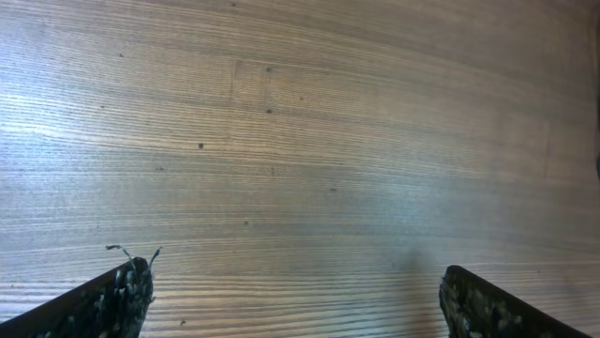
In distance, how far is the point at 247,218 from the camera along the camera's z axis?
318 millimetres

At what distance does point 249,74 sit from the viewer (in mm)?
317

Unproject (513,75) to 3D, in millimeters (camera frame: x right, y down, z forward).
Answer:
(309, -137, 438)

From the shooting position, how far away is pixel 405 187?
380 millimetres

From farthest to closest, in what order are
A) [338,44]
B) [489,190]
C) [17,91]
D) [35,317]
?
[489,190]
[338,44]
[17,91]
[35,317]

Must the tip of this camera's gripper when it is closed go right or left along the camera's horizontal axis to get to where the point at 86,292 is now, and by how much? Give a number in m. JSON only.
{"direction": "left", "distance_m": 0.048}

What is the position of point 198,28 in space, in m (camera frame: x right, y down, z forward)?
(-0.102, -0.140, 0.300)

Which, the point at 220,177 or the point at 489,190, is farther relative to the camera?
the point at 489,190

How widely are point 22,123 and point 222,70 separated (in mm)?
176

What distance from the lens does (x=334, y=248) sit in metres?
0.35

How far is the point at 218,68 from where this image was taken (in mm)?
307

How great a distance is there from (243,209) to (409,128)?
0.742 ft

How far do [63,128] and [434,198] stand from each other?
41.2cm

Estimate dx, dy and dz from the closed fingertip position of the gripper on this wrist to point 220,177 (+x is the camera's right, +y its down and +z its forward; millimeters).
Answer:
(-80, -25, 214)

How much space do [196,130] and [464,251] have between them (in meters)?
0.38

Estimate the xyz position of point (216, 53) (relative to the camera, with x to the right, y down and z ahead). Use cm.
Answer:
(-8.6, -11.7, 30.6)

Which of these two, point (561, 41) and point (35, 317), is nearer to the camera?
point (35, 317)

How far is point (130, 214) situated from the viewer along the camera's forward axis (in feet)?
0.93

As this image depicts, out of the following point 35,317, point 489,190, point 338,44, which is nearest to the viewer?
point 35,317

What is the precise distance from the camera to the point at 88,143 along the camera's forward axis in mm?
272

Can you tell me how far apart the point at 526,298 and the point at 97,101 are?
1.998 ft

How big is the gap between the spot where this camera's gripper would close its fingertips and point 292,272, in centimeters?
25.2

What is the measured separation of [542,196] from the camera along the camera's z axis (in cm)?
46.0

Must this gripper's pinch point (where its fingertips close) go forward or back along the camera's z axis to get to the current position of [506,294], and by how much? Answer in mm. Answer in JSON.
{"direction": "back", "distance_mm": 23}

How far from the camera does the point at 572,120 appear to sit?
1.575 ft

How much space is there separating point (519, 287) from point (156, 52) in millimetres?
568
